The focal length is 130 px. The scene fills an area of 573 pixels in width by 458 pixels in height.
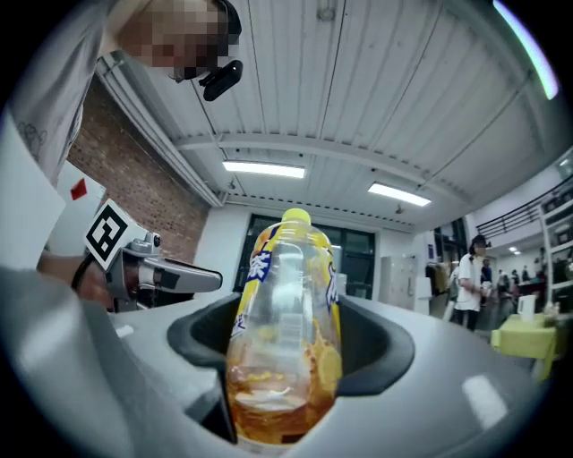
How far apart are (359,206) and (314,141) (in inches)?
81.91

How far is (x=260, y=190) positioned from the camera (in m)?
3.094

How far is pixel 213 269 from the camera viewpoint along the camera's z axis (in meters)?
2.996

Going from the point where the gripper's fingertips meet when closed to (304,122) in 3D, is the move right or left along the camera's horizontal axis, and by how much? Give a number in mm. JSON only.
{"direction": "right", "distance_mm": 212}

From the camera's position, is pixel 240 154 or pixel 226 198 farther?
pixel 226 198

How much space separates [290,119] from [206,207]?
3009 millimetres

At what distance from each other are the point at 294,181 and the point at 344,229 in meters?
2.142

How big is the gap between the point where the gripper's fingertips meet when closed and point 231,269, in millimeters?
3371

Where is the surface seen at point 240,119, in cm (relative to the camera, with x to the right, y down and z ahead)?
(-62.8, -143.6, 142.7)

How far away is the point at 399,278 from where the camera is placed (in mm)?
2536

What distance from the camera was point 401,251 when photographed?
317.6 centimetres

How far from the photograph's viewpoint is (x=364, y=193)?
8.257 feet

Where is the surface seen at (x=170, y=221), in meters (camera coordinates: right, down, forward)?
(-2.313, -0.142, 2.151)

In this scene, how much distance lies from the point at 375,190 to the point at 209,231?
3.774m

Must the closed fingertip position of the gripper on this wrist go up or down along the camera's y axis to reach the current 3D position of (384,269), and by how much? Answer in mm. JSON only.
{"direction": "down", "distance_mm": 974}

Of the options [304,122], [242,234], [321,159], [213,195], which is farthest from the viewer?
[242,234]

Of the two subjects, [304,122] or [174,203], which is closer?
[304,122]

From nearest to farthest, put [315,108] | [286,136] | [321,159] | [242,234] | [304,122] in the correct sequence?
1. [315,108]
2. [304,122]
3. [286,136]
4. [321,159]
5. [242,234]

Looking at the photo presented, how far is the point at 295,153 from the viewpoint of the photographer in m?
1.903

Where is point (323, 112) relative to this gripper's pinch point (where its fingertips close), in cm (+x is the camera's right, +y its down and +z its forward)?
(41.0, -138.1, 111.9)

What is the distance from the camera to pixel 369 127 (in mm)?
1251

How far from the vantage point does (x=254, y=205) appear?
3423 millimetres

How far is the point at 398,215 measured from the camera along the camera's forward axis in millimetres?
2967

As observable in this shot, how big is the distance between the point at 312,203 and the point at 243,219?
6.004ft

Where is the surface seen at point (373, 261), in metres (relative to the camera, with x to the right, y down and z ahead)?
(2.423, 0.939, 3.387)

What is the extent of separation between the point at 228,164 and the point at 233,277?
2.505m
